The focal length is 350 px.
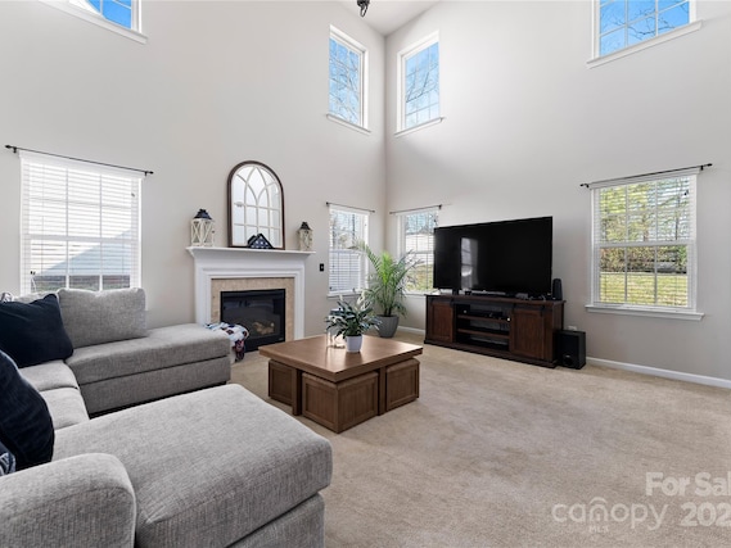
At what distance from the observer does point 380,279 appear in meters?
5.58

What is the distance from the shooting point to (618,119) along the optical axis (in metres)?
3.85

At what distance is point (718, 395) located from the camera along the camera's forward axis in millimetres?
3038

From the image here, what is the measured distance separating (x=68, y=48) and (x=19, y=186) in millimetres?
1370

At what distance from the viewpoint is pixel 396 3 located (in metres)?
5.50

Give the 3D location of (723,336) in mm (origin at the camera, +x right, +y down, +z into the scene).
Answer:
(3355, 588, 3288)

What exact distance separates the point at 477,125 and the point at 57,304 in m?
5.11

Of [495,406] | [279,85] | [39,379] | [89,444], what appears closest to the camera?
[89,444]

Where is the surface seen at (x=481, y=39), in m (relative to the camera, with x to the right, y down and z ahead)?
(1.64, -3.33, 5.00)

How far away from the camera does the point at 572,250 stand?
4176mm

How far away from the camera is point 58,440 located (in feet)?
4.10

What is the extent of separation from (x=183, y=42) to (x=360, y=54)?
9.94ft

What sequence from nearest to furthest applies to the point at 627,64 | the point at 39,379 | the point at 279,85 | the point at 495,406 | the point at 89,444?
the point at 89,444, the point at 39,379, the point at 495,406, the point at 627,64, the point at 279,85

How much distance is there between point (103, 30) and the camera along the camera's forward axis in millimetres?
3457

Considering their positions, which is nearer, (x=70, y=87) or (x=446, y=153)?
(x=70, y=87)

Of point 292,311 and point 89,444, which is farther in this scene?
point 292,311

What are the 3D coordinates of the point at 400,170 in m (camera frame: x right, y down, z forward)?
(0.60, -1.78, 6.03)

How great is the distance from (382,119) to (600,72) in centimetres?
330

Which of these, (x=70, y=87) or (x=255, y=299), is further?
(x=255, y=299)

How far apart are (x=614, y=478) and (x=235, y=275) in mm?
3937

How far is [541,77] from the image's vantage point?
14.6ft

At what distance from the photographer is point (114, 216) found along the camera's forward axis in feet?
11.7

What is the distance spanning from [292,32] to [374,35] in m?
1.81
